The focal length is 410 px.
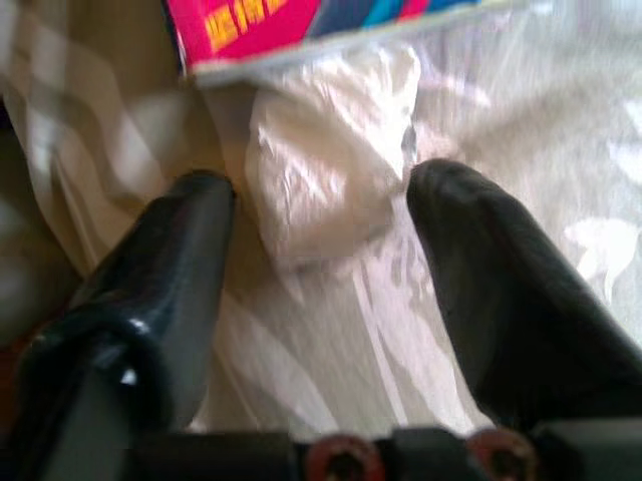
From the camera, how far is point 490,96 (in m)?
0.103

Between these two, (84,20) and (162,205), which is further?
(84,20)

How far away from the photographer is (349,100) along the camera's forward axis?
9.2 cm

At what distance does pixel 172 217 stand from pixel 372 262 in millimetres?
52

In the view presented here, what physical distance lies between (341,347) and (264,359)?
2.1 cm

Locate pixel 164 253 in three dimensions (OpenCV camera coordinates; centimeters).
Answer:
(-2.3, 0.3, 6.2)

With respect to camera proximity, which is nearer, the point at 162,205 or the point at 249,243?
the point at 162,205

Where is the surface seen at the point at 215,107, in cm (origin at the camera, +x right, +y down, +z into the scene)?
(-2.5, -3.1, 9.8)

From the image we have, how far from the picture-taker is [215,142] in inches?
3.94

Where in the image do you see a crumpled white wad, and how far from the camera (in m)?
[327, 149], 0.094 m

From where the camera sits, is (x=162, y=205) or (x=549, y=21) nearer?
(x=162, y=205)

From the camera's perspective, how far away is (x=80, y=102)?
0.106 metres

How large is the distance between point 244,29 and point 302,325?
2.79 inches

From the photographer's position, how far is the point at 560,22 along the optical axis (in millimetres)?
102

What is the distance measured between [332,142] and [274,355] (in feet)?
0.186

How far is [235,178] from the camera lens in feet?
0.330

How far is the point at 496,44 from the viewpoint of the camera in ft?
0.332

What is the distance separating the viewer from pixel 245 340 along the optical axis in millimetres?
107
